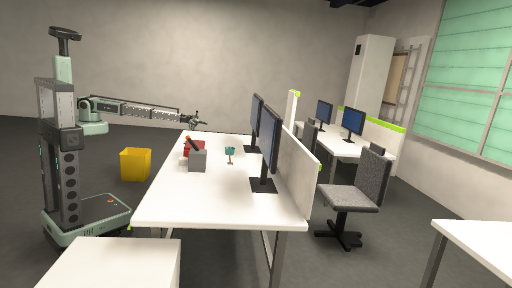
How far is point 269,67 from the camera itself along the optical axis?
639.9 cm

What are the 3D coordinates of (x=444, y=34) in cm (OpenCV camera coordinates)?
(271.2, -157.5, 398.6)

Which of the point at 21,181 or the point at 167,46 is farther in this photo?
the point at 167,46

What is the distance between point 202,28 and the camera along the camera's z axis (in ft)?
19.72

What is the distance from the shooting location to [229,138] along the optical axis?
124.42 inches

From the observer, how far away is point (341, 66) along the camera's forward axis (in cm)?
658.5

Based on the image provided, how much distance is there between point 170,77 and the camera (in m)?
6.21

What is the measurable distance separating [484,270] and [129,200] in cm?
361.6

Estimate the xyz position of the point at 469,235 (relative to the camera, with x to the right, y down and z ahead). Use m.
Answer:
(1.308, 0.561, 1.698)

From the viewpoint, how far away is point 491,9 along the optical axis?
3.31 metres

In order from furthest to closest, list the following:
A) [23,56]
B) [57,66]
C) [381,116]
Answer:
[23,56] > [381,116] > [57,66]

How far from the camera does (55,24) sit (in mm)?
5671

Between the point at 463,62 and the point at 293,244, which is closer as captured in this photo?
the point at 293,244

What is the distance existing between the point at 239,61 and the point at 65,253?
18.094 ft

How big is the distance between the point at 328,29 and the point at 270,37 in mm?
1349

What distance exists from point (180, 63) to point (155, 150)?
7.568 ft

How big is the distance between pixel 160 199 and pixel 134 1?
5.59m

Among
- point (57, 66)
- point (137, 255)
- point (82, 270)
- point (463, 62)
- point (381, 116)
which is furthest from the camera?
point (381, 116)

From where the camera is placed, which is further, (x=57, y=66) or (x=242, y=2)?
(x=242, y=2)

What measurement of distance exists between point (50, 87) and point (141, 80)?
4608mm

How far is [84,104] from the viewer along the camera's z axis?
206.4 centimetres

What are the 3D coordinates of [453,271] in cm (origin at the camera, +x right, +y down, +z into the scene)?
(178.9, 115.5, 251.0)

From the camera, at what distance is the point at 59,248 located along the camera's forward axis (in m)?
2.09
